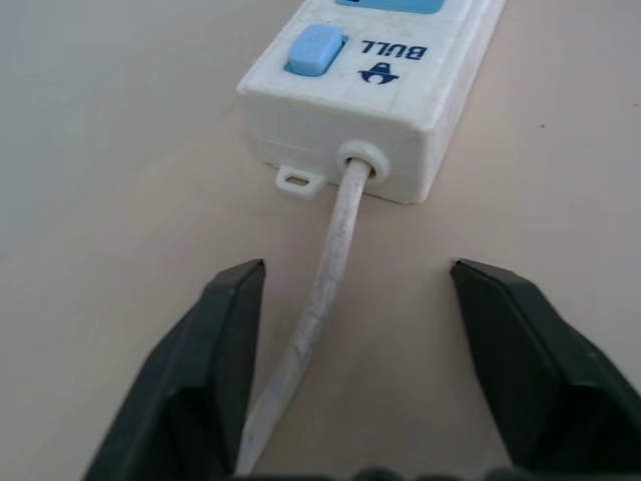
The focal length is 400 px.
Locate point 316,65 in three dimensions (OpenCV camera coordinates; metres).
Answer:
(-0.001, -0.045, 0.101)

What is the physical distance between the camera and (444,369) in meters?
0.09

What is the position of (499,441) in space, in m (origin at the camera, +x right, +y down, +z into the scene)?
(0.036, 0.040, 0.078)

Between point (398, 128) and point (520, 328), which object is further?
point (398, 128)

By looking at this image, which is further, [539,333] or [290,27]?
[290,27]

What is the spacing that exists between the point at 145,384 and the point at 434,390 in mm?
58

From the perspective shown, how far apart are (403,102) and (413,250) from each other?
0.125 ft

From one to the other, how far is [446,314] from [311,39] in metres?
0.08

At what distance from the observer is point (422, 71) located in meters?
0.10

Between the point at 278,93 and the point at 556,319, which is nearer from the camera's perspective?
the point at 556,319

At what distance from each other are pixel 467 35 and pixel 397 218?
5.3 cm

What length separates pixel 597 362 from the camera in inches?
2.45

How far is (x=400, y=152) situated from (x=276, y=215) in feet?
0.13

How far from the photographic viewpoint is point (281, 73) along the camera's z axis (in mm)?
105

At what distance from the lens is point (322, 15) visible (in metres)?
0.12

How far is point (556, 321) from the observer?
68mm

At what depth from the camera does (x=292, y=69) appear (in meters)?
0.10

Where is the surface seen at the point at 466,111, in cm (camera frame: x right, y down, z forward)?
(4.7, -4.3, 12.9)

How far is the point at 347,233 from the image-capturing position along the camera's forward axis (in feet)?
0.31

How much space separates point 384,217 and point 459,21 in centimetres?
5.8

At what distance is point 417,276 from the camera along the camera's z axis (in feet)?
0.34
